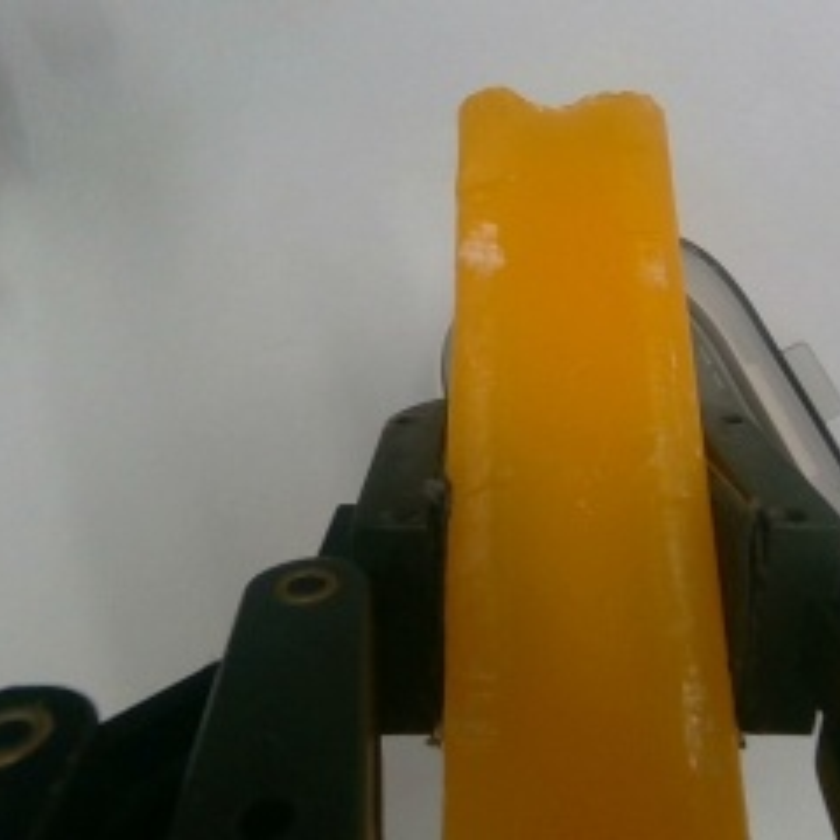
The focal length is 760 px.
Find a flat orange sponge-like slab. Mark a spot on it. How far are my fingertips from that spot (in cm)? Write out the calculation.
Where the fingertips would meet: pixel (558, 478), depth ~ 11.2 cm
Flat orange sponge-like slab: pixel (572, 456), depth ~ 8.4 cm
Ahead = object depth - fingertip depth = 8.4 - 11.2 = -2.8 cm
Right of the fingertips ~ -0.1 cm
Down from the fingertips ~ -0.4 cm
Distance = sqrt(ahead**2 + right**2 + down**2) = sqrt((-2.8)**2 + (-0.1)**2 + (-0.4)**2) = 2.8 cm
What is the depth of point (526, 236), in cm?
9.5
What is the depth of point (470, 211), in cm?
9.7
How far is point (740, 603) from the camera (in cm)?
7.9
